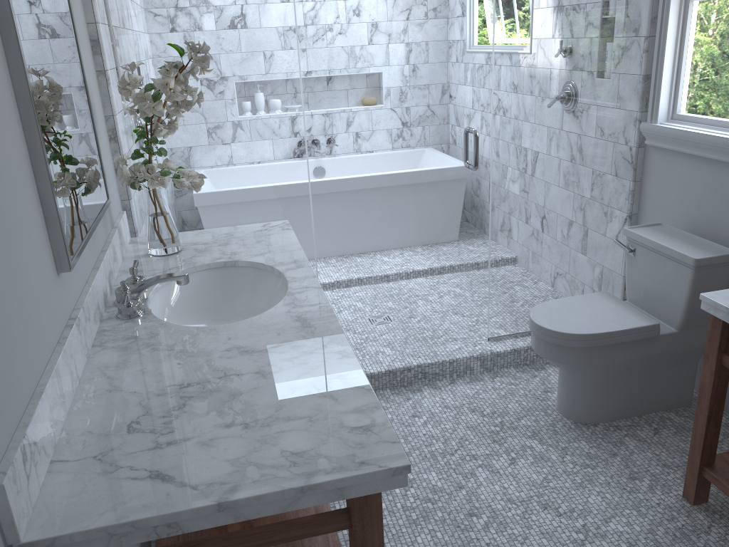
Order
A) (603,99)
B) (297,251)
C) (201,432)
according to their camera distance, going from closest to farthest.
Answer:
(201,432)
(297,251)
(603,99)

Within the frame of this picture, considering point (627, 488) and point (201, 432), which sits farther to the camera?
point (627, 488)

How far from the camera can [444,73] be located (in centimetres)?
675

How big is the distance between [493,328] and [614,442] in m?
2.56

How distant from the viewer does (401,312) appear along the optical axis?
5017mm

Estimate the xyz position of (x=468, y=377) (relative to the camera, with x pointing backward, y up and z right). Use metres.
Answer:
(-3.05, -0.50, 0.50)

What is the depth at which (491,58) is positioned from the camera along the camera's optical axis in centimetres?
622

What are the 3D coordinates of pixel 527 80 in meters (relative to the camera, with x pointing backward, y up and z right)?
(-5.86, 1.79, 1.52)

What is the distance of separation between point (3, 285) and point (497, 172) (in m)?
5.40

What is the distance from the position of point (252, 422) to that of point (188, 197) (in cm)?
560

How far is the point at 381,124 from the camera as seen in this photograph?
6.52m

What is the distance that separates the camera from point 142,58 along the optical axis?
19.4ft

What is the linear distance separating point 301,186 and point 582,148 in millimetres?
2483

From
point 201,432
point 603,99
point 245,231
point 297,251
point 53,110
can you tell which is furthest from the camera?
point 603,99

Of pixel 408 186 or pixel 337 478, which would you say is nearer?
pixel 337 478

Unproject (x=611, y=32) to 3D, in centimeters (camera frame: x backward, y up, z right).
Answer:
(-564, 215, 221)

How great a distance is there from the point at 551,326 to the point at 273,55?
16.3 ft

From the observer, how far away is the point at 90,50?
2.24 meters

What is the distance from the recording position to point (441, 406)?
2.82 metres

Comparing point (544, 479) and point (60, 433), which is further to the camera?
point (544, 479)

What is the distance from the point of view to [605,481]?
90.7 inches

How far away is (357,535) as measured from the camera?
1224 millimetres

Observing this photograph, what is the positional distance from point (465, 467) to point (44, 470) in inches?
65.6
